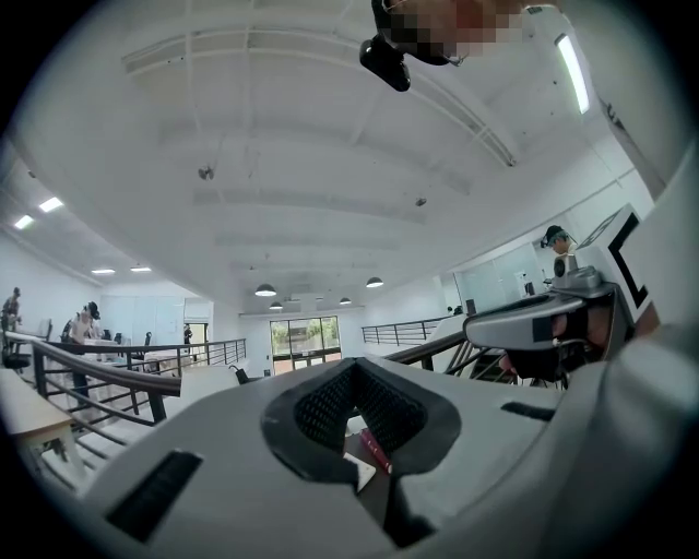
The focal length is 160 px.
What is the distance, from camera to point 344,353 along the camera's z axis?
7600mm

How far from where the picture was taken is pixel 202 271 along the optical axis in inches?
124.55

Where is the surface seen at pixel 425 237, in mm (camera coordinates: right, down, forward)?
(2371, -1266, 4857)

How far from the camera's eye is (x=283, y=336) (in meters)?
7.190

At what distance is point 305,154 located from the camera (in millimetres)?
2206

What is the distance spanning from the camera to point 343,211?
3551mm

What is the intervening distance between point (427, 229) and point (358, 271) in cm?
296.2

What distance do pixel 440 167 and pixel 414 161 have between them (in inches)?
22.88

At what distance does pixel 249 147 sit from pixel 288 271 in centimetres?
404.8

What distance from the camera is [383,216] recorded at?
3.863m

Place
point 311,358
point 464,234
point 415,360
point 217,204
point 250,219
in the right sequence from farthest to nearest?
point 311,358, point 464,234, point 250,219, point 217,204, point 415,360

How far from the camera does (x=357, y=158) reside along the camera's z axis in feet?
7.818

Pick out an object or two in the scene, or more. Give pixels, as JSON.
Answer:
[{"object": "phone", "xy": [364, 471]}, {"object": "red book", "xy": [374, 451]}]

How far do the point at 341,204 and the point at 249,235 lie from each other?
8.051 ft

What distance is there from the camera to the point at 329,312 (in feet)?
25.801

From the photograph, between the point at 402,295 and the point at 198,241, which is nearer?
the point at 198,241

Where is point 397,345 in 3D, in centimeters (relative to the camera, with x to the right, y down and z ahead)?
(175.1, 253.7, 577.2)

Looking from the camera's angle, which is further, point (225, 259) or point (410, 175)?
point (225, 259)
